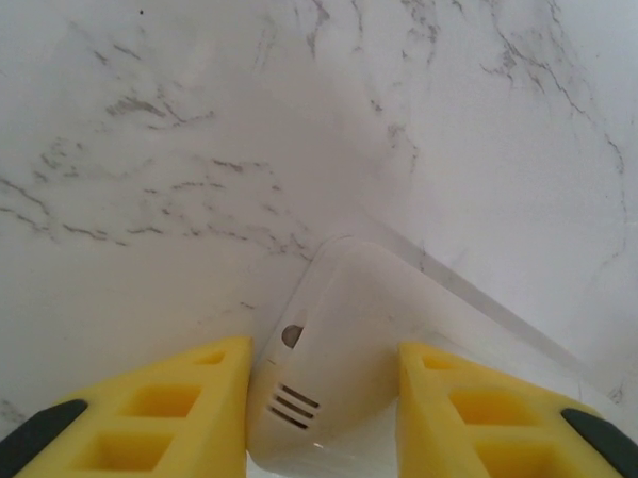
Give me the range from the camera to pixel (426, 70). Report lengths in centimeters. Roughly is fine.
11 centimeters or so.
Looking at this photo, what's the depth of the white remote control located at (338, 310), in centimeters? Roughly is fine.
The camera is 9 centimeters from the white remote control located at (338, 310).
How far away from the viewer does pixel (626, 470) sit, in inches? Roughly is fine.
The depth is 2 inches.
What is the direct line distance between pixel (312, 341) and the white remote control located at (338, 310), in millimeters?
Just about 8 millimeters.
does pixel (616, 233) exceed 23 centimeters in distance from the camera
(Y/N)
N
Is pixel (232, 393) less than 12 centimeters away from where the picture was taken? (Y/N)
Y
